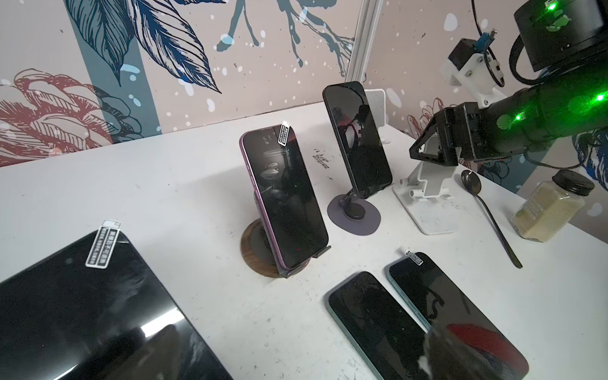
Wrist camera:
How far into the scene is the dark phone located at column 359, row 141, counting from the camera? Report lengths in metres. 0.347 metres
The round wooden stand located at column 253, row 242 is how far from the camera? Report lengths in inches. 12.7 inches
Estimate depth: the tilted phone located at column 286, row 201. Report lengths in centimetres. 28.4 centimetres
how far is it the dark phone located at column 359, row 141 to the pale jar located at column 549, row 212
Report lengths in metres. 0.306 metres
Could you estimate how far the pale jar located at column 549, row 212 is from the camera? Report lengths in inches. 15.0 inches
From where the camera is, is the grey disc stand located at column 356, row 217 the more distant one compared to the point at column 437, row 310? yes
